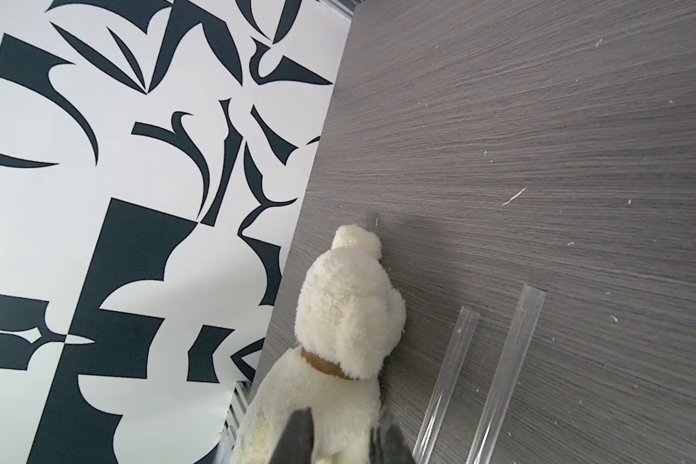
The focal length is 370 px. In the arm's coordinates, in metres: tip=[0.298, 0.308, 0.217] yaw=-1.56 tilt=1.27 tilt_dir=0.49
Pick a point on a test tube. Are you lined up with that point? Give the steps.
Test tube: at (531, 301)
Going straight down, the gripper lands at: (679, 448)
Error right in the image ≈ -0.057 m
Error up in the image ≈ 0.090 m
Image right, in the arm's axes = (cos(yaw), sin(yaw)) = (cos(-1.56), sin(-1.56)) = (0.011, -1.000)
Image up, in the arm's axes = (-sin(yaw), cos(yaw)) = (1.000, 0.011)
Move = error right · image right + error up · image up = -0.057 · (0.011, -1.000) + 0.090 · (1.000, 0.011) = (0.089, 0.058) m
New position = tip + move = (0.298, 0.308) + (0.089, 0.058) = (0.387, 0.366) m
Length of the move = √(0.089² + 0.058²) = 0.106 m
Lined up (within 0.02 m)? 0.106 ≥ 0.02, so no
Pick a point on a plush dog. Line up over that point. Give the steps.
Plush dog: at (352, 307)
Going straight down, the gripper lands at: (679, 448)
Error right in the image ≈ -0.162 m
Error up in the image ≈ 0.097 m
Image right, in the arm's axes = (cos(yaw), sin(yaw)) = (cos(-1.56), sin(-1.56)) = (0.011, -1.000)
Image up, in the arm's axes = (-sin(yaw), cos(yaw)) = (1.000, 0.011)
Move = error right · image right + error up · image up = -0.162 · (0.011, -1.000) + 0.097 · (1.000, 0.011) = (0.095, 0.163) m
New position = tip + move = (0.298, 0.308) + (0.095, 0.163) = (0.393, 0.471) m
Length of the move = √(0.095² + 0.163²) = 0.189 m
Lined up before the move (within 0.02 m)? 0.189 ≥ 0.02, so no
